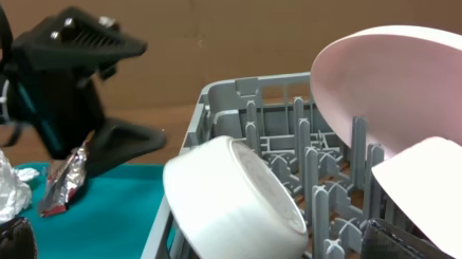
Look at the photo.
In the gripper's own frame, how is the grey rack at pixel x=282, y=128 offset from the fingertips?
Right by 11.0 centimetres, down by 13.6 centimetres, forward by 32.7 centimetres
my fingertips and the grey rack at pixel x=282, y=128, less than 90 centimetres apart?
Yes
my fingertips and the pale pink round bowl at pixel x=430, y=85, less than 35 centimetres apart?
Yes
